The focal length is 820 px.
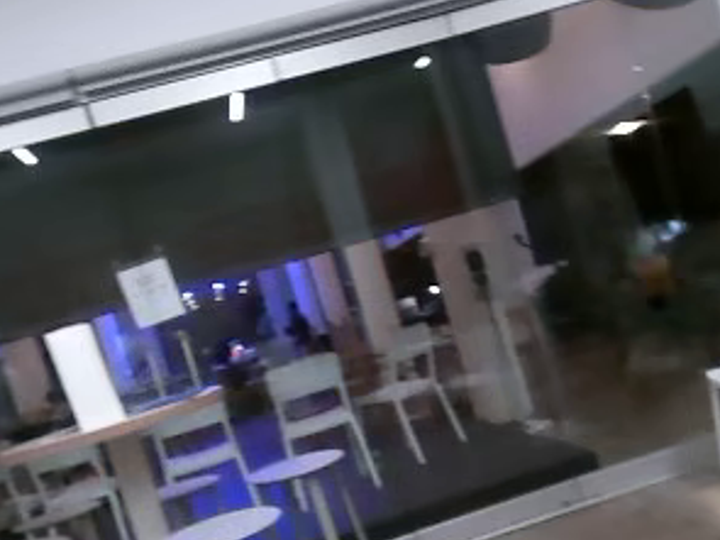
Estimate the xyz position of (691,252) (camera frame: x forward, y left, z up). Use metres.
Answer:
(3.914, -1.529, 0.071)

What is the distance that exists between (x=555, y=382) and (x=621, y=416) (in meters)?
0.38

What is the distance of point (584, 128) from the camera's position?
379.7 cm

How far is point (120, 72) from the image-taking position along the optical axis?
10.398ft

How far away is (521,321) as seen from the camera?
3785mm

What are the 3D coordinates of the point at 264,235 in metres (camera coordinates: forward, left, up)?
(3.511, 0.398, 0.140)

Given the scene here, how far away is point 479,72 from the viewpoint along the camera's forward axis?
3.71 meters

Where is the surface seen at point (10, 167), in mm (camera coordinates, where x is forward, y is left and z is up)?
(3246, 1335, 386)

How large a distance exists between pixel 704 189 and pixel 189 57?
2343 millimetres

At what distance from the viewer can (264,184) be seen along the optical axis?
3.51 metres

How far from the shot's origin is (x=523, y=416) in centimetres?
378.7

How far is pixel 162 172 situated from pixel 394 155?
970 mm

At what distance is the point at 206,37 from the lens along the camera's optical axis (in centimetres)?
321.5

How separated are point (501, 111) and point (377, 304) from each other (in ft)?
3.22

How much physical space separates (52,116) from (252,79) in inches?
29.96

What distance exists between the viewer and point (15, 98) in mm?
3106

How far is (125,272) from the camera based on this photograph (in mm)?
3358

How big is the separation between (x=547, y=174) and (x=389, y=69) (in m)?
0.83
